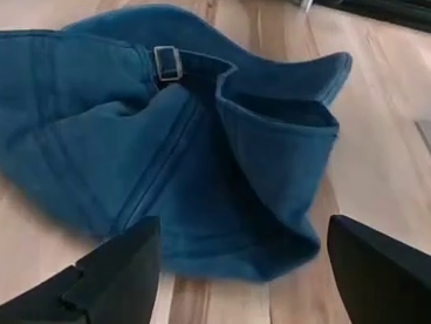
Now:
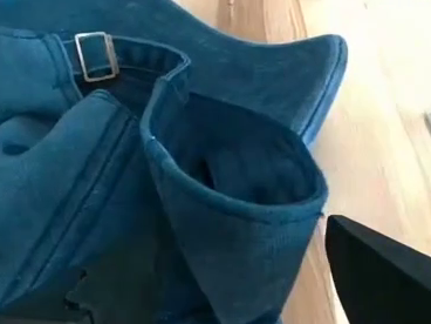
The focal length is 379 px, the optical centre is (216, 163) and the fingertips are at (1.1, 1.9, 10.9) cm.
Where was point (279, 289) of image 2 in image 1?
[310, 184]
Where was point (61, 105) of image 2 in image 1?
[145, 94]
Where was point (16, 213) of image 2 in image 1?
[133, 149]
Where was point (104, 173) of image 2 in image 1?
[185, 130]
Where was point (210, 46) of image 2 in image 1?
[244, 62]
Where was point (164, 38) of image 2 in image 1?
[213, 54]
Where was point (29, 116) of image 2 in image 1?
[124, 101]
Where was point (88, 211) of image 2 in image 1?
[176, 153]
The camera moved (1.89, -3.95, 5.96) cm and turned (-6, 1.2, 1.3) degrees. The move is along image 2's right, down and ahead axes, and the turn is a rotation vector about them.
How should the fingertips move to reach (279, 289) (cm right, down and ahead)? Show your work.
In image 1: (310, 184)
Lens distortion: small
With the camera's turn undone = (310, 184) rotated by (6, -1.2, -1.3) degrees = (302, 142)
Parallax in y = 142 - 289 = -147 px
Pixels from centre = 142 - 163 = -21 px
Depth = (focal length * move down - pixels from centre * move ahead) / parallax = (379 * (-3.95) - (-21) * 5.96) / (-147) = (-1497.05 - (-125.16)) / (-147) = -1371.89 / (-147) = 9.3 cm
Right of the camera = (x - centre x) * depth / focal length = (279 - 216) * 9.3 / 379 = 1.5 cm
Down from the camera = (y - centre y) * depth / focal length = (289 - 163) * 9.3 / 379 = 3.1 cm
From the fingertips = (right, down, depth) - fingertips = (1.5, 3.1, 9.3) - (1.1, 1.9, 10.9) = (0.4, 1.2, -1.6) cm
Is that point where the fingertips would close? yes
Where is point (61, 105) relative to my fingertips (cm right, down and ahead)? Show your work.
In image 1: (145, 94)
Lens distortion: small
With the camera's turn undone = (145, 94) rotated by (6, -1.2, -1.3) degrees = (133, 53)
Parallax in x = 133 - 61 = 72 px
Pixels from centre = 133 - 216 = -83 px
Depth = (focal length * move right - pixels from centre * move ahead) / parallax = (379 * 1.89 - (-83) * 5.96) / 72 = (716.31 - (-494.68)) / 72 = 1210.99 / 72 = 16.8 cm
Right of the camera = (x - centre x) * depth / focal length = (61 - 216) * 16.8 / 379 = -6.9 cm
Down from the camera = (y - centre y) * depth / focal length = (105 - 163) * 16.8 / 379 = -2.6 cm
From the fingertips = (right, down, depth) - fingertips = (-6.9, -2.6, 16.8) - (1.1, 1.9, 10.9) = (-8.0, -4.5, 5.9) cm
Is that point where the fingertips would close? no
